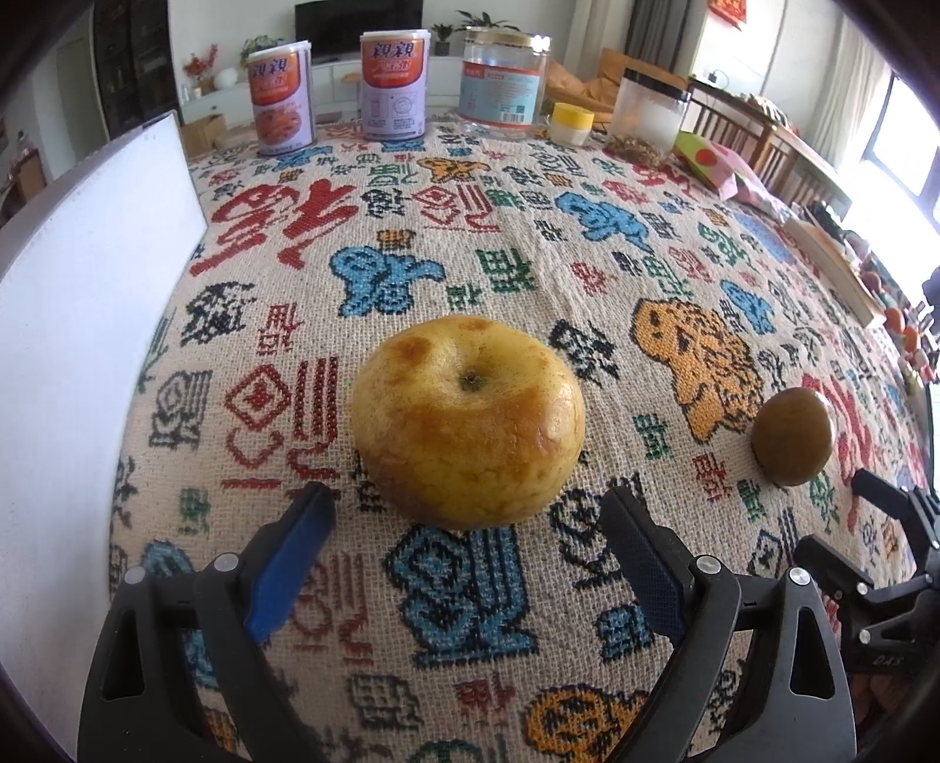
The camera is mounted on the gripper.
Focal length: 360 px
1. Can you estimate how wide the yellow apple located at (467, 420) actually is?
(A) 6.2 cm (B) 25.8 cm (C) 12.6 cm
(A)
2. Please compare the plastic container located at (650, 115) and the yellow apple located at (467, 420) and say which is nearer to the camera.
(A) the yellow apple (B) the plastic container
(A)
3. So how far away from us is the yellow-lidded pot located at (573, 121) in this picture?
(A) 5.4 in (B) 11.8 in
(B)
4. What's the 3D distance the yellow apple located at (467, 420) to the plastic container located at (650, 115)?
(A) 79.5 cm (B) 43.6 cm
(B)
